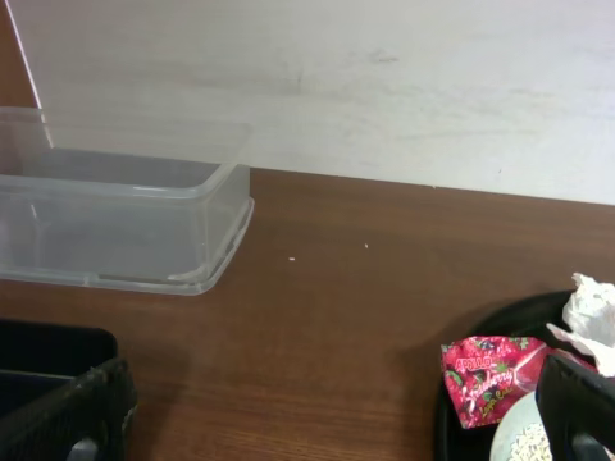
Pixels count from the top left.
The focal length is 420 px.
Report the depth difference of the surface at (214, 356) with respect to the surface at (610, 383). I need it in cm. Format: JSON
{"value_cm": 25.8}
depth of the surface at (183, 372)
I need it in cm. Format: JSON
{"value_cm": 31.6}
What's the camera's distance to the surface at (323, 366) (cm)? Format: JSON
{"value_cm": 32.1}
